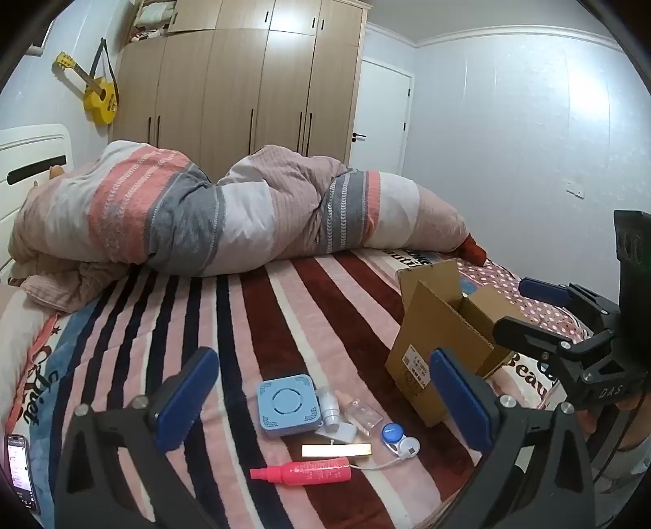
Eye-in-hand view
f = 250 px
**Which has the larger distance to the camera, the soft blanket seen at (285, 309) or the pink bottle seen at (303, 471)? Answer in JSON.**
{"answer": "soft blanket"}

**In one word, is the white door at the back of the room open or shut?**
Shut

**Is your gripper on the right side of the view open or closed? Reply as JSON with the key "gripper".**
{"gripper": "open"}

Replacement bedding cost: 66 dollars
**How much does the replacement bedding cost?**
66 dollars

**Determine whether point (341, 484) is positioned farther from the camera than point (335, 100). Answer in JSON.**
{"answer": false}

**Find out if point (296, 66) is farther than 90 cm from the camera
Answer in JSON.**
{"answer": true}

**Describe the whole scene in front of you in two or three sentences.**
You are facing a bed with a striped sheet, with a bunched-up comforter lying across it and a cardboard box and several small items on top. Behind the bed are tall wooden wardrobes, a white door and a pale wall with a small yellow guitar hanging on it. Black gripper parts with blue pads show in the foreground.

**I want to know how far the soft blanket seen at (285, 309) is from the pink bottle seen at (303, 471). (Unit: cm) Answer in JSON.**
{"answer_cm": 34.5}

